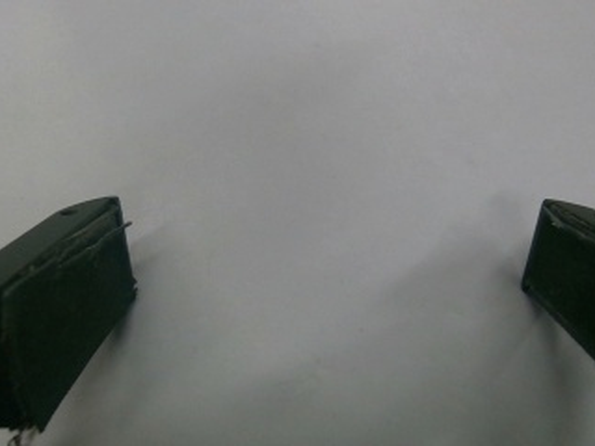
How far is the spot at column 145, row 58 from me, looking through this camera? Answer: Its depth is about 123 mm.
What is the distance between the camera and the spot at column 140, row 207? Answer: 103 mm, roughly.
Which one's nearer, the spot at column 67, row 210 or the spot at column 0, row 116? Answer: It's the spot at column 67, row 210.
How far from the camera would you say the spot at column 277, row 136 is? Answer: I'd estimate 112 mm.
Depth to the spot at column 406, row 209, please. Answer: Somewhere near 104 mm.
